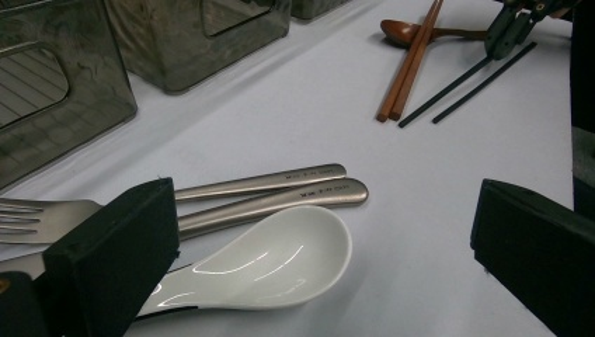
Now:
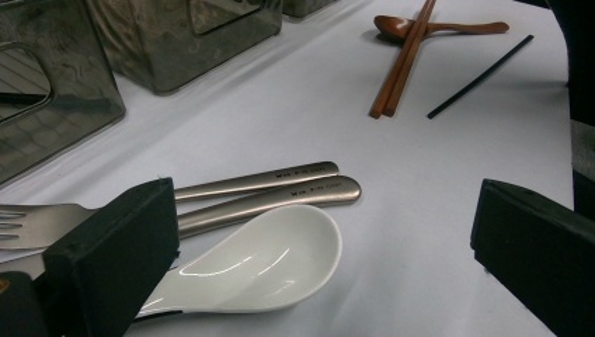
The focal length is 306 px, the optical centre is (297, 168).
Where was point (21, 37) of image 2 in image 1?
[43, 37]
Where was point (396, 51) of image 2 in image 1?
[402, 55]
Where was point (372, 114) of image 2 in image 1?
[378, 118]
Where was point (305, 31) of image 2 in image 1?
[312, 33]
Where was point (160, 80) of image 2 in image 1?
[171, 80]
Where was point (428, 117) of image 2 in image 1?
[433, 121]
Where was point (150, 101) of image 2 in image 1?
[161, 100]
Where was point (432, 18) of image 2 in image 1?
[438, 23]
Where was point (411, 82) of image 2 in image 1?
[417, 86]
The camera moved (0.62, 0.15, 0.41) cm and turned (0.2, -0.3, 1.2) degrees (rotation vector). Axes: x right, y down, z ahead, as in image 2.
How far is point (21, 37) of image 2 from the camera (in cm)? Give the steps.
Same point in image 1: (43, 37)
Lens distortion: small
With the camera's turn undone = (43, 37) rotated by (-0.2, 0.3, -1.2) degrees = (43, 44)
Parallax in x = 43 - 21 = 22 px
Pixels from centre = 43 - 297 = -254 px
Depth = (focal length * move right - pixels from centre * move ahead) / parallax = (306 * 0.62 - (-254) * 0.41) / 22 = (189.72 - (-104.14)) / 22 = 293.86 / 22 = 13.4 cm
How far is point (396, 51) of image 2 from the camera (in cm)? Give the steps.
Same point in image 1: (402, 55)
Lens distortion: small
With the camera's turn undone = (402, 55) rotated by (-0.2, 0.3, -1.2) degrees = (401, 54)
Parallax in x = 401 - 396 = 5 px, too small to triangulate
Depth by eye: about 29.9 cm
